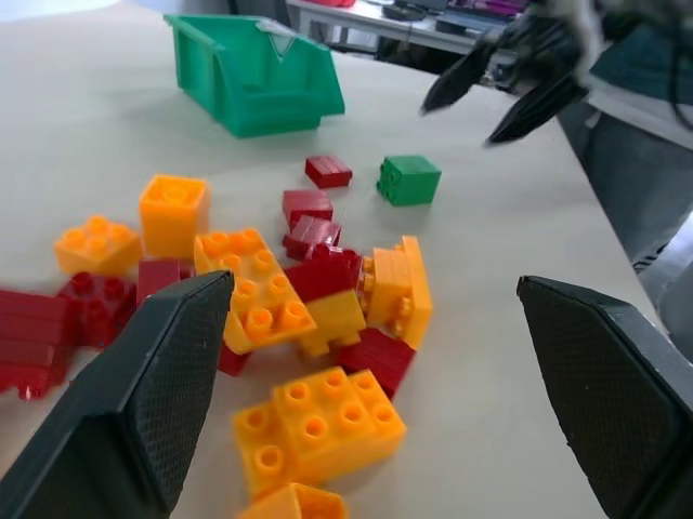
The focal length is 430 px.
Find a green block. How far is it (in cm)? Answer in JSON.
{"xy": [407, 183], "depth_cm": 32.4}
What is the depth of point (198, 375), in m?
0.079
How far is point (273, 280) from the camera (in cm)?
18.1
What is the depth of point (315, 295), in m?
0.190
